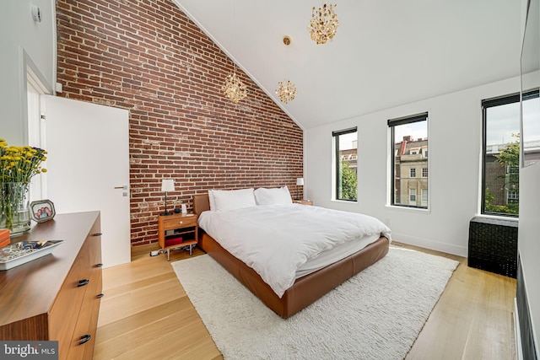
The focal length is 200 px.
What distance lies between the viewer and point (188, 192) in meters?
3.57

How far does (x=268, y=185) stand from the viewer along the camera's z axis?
4797mm

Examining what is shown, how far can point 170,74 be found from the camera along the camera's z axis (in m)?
3.36

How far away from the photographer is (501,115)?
2.78 metres

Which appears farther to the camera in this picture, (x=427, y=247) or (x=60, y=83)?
(x=427, y=247)

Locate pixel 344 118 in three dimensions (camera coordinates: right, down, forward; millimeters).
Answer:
(1650, -1361, 4461)

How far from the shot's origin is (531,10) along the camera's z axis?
3.72 feet

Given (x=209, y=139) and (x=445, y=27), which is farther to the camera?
(x=209, y=139)

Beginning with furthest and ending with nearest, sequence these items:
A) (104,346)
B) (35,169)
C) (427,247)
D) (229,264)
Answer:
(427,247)
(229,264)
(104,346)
(35,169)

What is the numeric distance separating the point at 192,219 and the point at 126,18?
316cm

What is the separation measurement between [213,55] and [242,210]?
3.02 meters

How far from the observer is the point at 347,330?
1585mm

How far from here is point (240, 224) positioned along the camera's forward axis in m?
2.49

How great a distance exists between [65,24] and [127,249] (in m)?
3.03

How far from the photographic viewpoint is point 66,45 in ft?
8.50

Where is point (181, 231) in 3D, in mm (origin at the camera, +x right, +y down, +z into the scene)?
(-1440, 841, 3297)

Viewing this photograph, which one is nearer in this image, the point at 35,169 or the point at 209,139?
the point at 35,169

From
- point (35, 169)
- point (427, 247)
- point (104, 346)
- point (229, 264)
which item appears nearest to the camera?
point (35, 169)

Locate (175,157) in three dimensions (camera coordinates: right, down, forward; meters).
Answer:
(-1.61, -0.39, 3.42)

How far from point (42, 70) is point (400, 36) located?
164 inches

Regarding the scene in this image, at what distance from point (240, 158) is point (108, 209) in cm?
236

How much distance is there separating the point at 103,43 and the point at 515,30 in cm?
509

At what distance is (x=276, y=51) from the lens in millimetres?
3627
